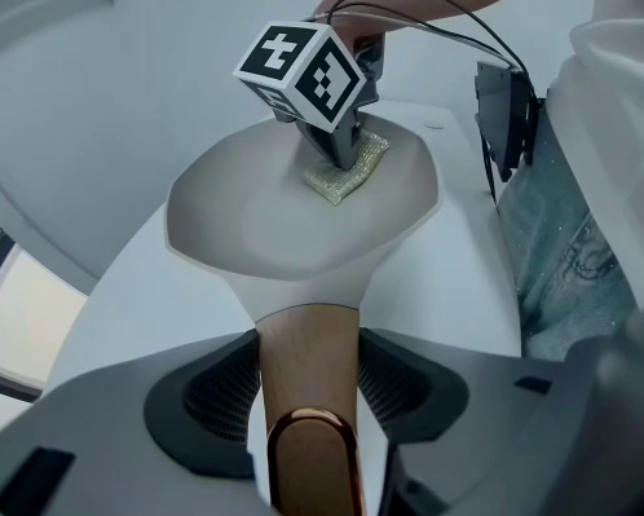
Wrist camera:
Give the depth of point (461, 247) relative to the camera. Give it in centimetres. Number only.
22.5

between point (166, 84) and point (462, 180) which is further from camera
point (166, 84)

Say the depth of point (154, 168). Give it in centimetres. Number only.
87.5

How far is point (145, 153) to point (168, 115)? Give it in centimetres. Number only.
26.4

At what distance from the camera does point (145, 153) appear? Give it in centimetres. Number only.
78.0

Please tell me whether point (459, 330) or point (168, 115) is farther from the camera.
point (168, 115)

